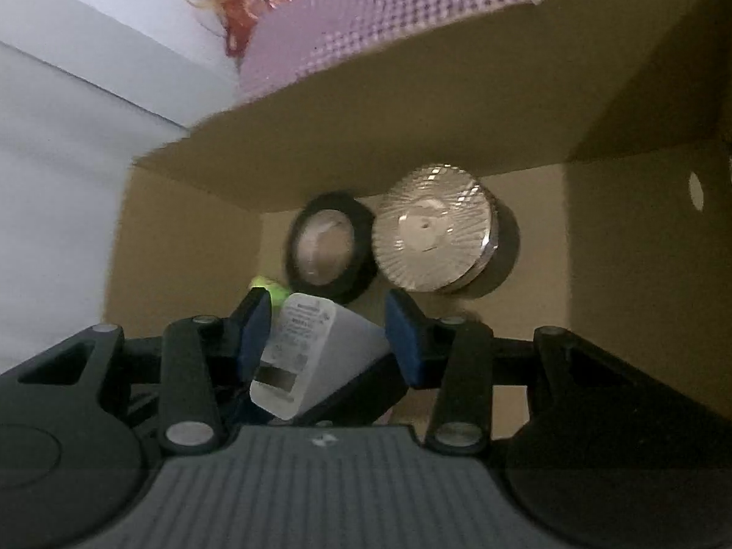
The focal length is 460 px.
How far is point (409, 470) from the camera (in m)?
0.051
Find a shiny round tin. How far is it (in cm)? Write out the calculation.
Position in the image: (432, 235)
Endpoints: (435, 164), (435, 292)
Apparent size = 292 - 164 = 128 px
True size ≈ 5.9 cm
Distance = focal length * true size / apparent size = 460 * 5.9 / 128 = 21.2 cm
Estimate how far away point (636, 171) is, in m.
0.183
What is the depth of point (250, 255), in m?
0.350
